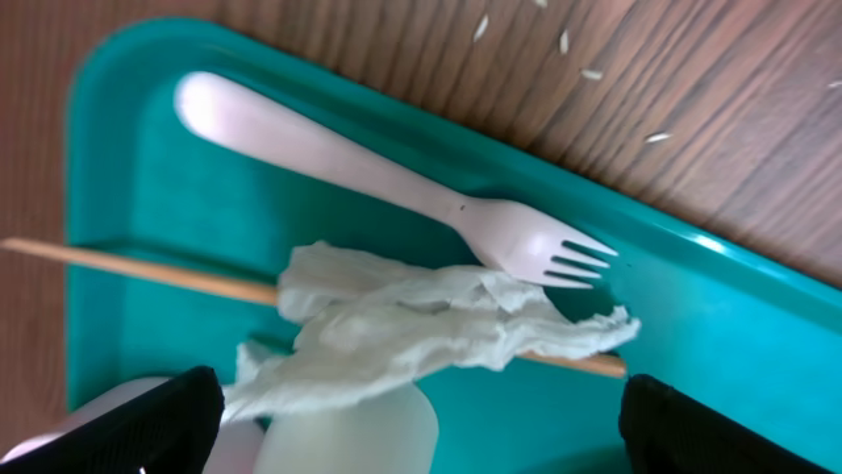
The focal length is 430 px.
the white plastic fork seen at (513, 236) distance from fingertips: 6.6 cm
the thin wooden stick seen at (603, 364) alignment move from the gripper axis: 7.2 cm right and 4.7 cm down
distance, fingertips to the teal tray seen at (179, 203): 12.7 cm
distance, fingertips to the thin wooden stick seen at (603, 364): 10.4 cm
